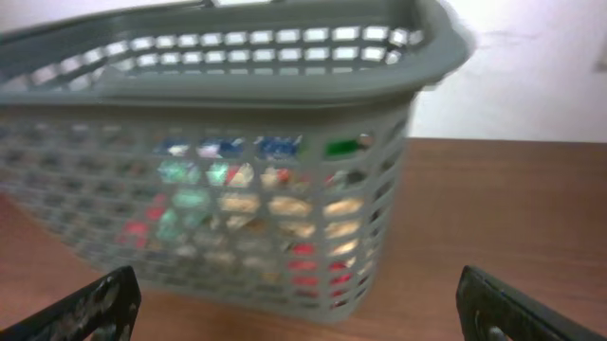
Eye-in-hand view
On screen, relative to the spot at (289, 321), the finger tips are higher.
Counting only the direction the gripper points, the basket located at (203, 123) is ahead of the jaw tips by 80 mm.
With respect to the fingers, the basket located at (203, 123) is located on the left.
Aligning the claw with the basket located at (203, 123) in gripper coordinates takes 50 mm left and 27 mm up.
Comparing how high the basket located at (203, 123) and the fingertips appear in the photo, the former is higher.
